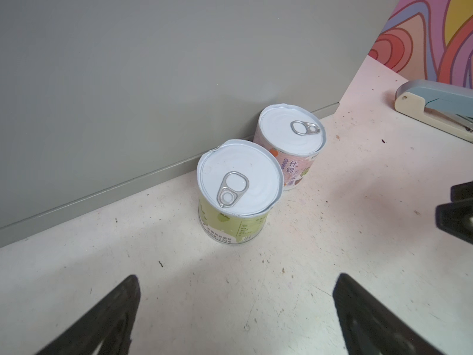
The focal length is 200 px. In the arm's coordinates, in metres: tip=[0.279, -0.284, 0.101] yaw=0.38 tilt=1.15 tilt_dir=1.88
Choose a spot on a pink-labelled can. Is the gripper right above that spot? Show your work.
Pink-labelled can: at (290, 131)
Where the gripper would land: (218, 314)
Gap right in the picture ≈ 0.065 m
Gap up in the picture ≈ 0.146 m
Picture right, in the arm's axes = (cos(yaw), sin(yaw)) = (cos(0.38), sin(0.38)) = (0.929, 0.371)
Picture up, in the arm's axes = (-sin(yaw), cos(yaw)) = (-0.371, 0.929)
Move = gap right * picture right + gap up * picture up = 0.065 * (0.929, 0.371) + 0.146 * (-0.371, 0.929) = (0.006, 0.160) m
New position = tip + move = (0.279, -0.284) + (0.006, 0.160) = (0.285, -0.124) m
Length of the move = sqrt(0.006^2 + 0.160^2) = 0.160 m
Lined up (within 0.02 m)? 0.160 >= 0.02, so no
